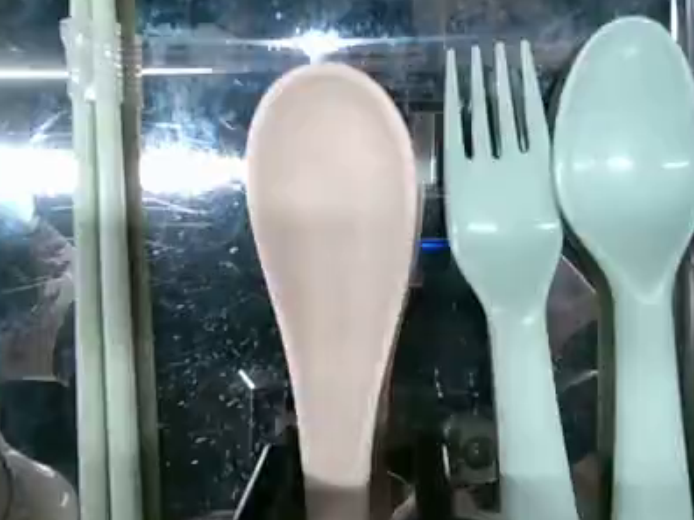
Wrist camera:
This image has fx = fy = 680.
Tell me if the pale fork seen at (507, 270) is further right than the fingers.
Yes.
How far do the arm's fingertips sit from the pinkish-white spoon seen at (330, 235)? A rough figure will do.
~2in.
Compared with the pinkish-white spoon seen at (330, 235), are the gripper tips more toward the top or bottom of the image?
Bottom.
